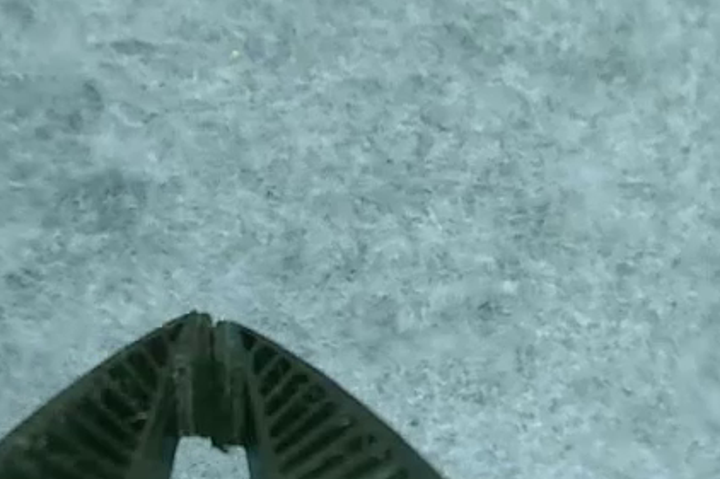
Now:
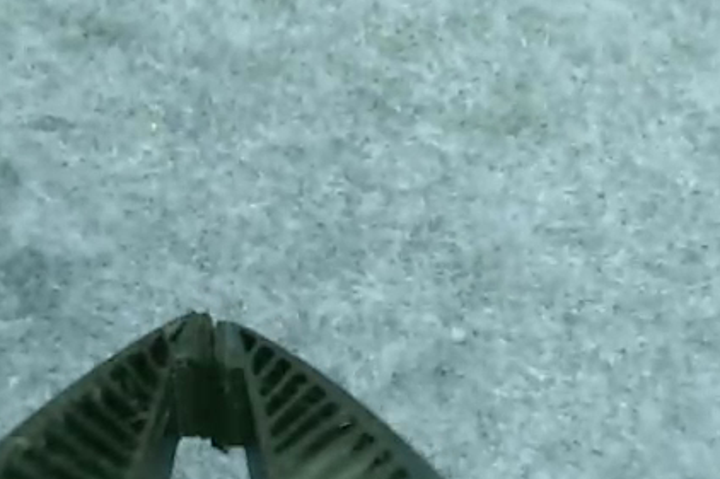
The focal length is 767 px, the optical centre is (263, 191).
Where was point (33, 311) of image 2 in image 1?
[110, 226]
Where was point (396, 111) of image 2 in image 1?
[484, 50]
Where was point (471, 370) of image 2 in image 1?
[517, 310]
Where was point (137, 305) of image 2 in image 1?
[205, 228]
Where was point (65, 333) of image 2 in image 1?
[140, 248]
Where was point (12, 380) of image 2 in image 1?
[91, 287]
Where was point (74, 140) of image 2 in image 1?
[155, 64]
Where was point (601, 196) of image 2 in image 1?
[684, 151]
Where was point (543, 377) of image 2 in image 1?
[587, 322]
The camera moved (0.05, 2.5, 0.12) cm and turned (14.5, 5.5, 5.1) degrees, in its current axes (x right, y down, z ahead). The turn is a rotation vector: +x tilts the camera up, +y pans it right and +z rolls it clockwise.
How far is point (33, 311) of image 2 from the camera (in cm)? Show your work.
Match in image 1: (110, 226)
Lens distortion: small
Without the rotation = (110, 226) rotated by (-14.5, -5.5, -5.1) degrees = (35, 449)
Parallax in y = 449 - 311 = 138 px
Pixels from centre = 449 - 191 = 258 px
Depth = (focal length · move down - pixels from centre · move ahead) / parallax = (767 · 2.5 - 258 · 0.12) / 138 = (1917.5 - 30.96) / 138 = 1886.54 / 138 = 13.7 cm
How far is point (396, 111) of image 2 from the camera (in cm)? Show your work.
Match in image 1: (484, 50)
Lens distortion: small
Without the rotation = (484, 50) rotated by (-14.5, -5.5, -5.1) degrees = (399, 231)
Parallax in y = 231 - 111 = 120 px
Pixels from centre = 231 - 191 = 40 px
Depth = (focal length · move down - pixels from centre · move ahead) / parallax = (767 · 2.5 - 40 · 0.12) / 120 = (1917.5 - 4.8) / 120 = 1912.7 / 120 = 15.9 cm
